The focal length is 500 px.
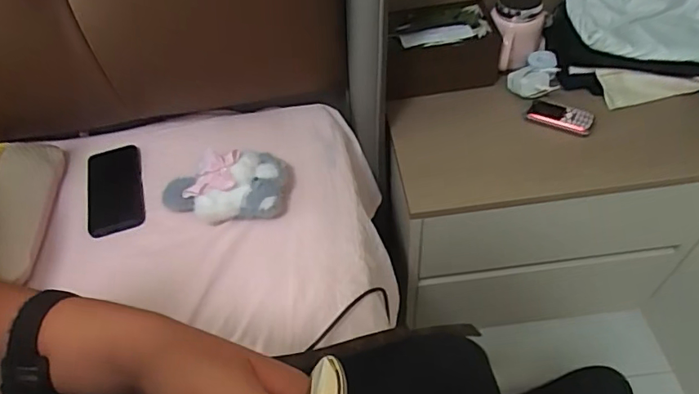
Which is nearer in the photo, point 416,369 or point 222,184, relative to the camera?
point 416,369

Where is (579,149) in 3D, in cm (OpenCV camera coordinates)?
(36.7, -7.3, 82.9)

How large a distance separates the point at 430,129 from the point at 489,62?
157 millimetres

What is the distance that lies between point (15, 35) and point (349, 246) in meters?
0.486

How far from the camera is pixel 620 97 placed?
87.8 cm

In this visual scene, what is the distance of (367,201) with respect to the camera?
0.914m

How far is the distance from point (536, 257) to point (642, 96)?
317 mm

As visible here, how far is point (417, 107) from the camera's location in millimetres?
924

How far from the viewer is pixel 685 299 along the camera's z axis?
0.957 meters

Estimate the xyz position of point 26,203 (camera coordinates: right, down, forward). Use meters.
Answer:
(-0.467, 0.010, 0.693)

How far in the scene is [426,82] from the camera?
36.06 inches

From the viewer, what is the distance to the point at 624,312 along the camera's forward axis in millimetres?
1086

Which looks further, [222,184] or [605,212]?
[605,212]

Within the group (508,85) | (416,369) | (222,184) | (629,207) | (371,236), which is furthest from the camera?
(508,85)

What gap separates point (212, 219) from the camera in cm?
67.5

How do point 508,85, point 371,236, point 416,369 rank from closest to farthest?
point 416,369 < point 371,236 < point 508,85

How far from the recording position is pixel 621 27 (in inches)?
34.69

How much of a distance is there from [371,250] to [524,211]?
267mm

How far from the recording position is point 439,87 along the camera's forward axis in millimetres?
930

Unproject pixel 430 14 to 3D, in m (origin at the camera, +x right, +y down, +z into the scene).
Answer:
(0.143, -0.325, 0.928)

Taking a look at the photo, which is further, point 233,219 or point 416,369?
point 233,219

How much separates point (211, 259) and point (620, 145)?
0.659 metres

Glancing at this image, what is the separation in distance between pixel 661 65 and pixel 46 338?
93.7 cm
